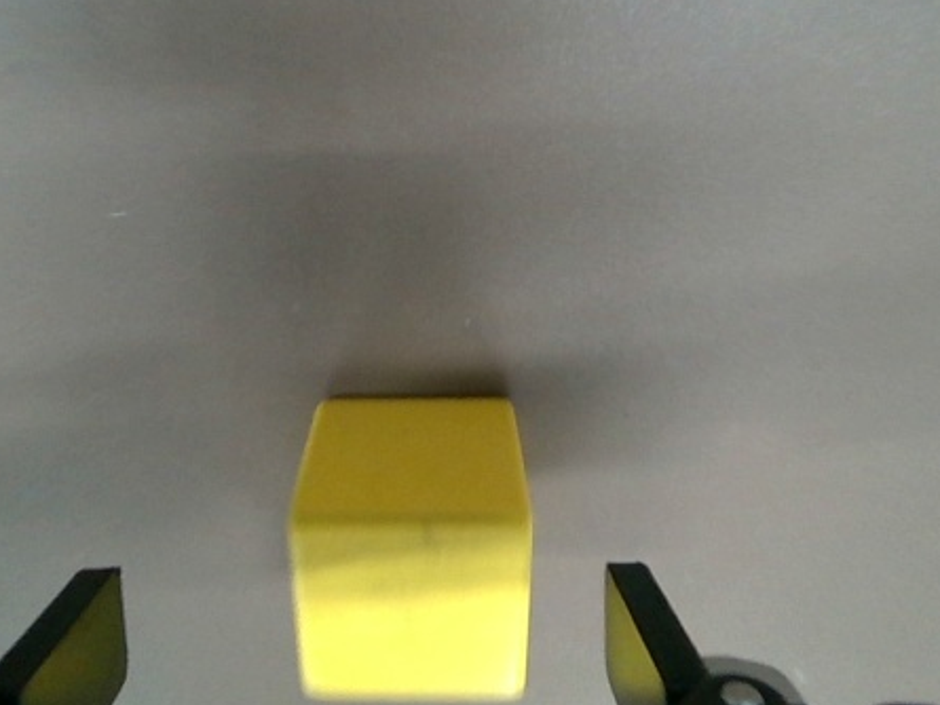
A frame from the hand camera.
Quick check: width of the yellow block?
1) 10.6 centimetres
2) 5.0 centimetres
Answer:
2
Guess how far the yellow block is from the lens.
1) 16.9 centimetres
2) 29.8 centimetres
Answer:
1
